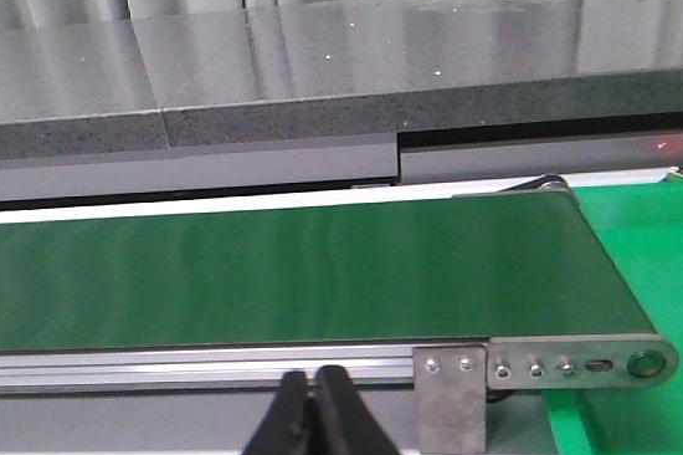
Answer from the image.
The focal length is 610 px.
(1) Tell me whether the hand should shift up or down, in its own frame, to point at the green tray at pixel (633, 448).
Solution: down
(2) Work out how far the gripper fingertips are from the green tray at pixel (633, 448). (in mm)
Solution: approx 252 millimetres
